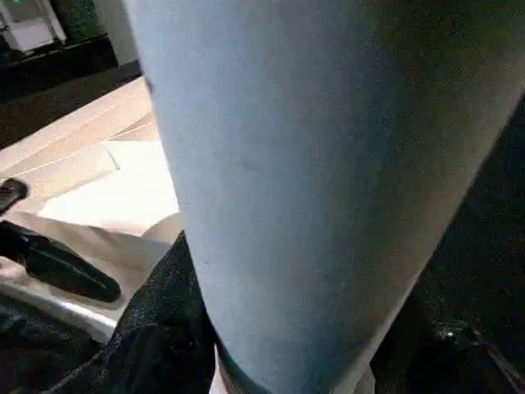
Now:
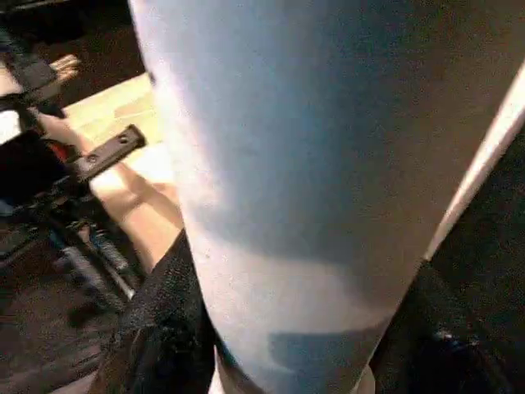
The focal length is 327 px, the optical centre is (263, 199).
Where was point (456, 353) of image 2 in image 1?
on the gripper
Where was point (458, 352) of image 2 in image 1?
on the gripper
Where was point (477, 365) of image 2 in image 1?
on the gripper
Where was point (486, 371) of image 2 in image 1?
on the gripper
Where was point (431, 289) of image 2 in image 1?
on the gripper
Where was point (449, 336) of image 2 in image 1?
on the gripper
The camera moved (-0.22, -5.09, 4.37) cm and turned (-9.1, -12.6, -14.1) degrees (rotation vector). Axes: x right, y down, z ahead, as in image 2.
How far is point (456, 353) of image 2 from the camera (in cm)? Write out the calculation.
Same point in image 1: it moves with the camera, so can't triangulate
Depth by eye ≈ 6.4 cm
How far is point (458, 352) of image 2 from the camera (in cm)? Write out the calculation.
Same point in image 1: it moves with the camera, so can't triangulate
Depth by eye ≈ 6.4 cm
